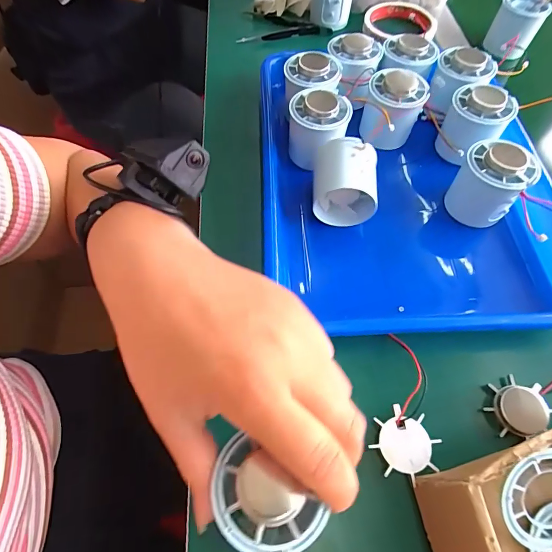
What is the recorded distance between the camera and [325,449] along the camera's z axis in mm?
138

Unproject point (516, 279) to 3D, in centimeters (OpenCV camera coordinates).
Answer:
(21.3, 0.3, 31.3)

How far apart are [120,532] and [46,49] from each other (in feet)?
2.564

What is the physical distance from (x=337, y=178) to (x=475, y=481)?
8.14 inches

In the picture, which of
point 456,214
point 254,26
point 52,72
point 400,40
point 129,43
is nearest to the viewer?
point 456,214

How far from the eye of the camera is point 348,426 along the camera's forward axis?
150 mm

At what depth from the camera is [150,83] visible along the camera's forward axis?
2.326 feet

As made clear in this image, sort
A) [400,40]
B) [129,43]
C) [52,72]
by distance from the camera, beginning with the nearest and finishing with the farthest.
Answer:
1. [400,40]
2. [129,43]
3. [52,72]

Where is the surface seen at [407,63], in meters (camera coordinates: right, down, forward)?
(0.129, -0.209, 0.346)

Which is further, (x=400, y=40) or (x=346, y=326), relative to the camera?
(x=400, y=40)

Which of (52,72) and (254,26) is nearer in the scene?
(254,26)

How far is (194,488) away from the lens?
172 millimetres

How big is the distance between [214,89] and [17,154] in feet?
1.165

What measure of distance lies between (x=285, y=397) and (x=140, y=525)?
338 mm

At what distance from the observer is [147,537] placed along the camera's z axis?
36.0 centimetres

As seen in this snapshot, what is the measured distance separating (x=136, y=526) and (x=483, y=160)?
1.553 ft

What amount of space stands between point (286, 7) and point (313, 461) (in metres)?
0.549

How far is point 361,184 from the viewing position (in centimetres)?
27.2

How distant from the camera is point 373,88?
0.327 m

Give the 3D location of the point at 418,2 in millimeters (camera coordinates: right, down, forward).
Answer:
(194, -371, 480)

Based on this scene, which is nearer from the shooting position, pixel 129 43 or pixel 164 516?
pixel 164 516

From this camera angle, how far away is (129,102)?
74.4 cm

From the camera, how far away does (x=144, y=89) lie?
0.718 meters
